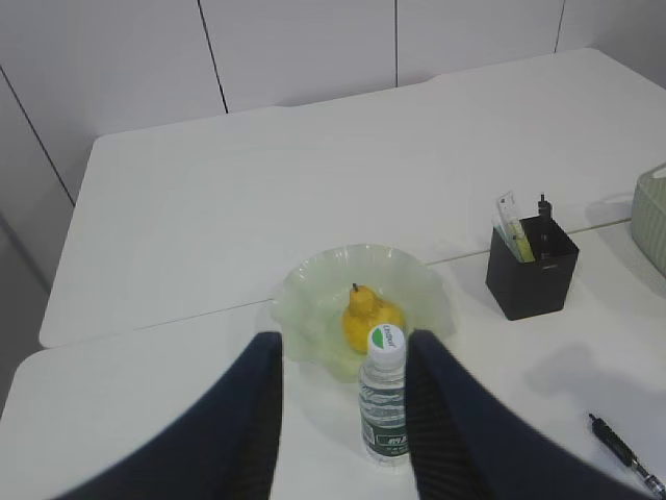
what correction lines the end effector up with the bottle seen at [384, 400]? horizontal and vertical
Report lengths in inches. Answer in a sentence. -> The move is 1.6 inches to the right and 8.9 inches down.
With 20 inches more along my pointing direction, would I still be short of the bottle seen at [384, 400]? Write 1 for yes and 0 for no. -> 0
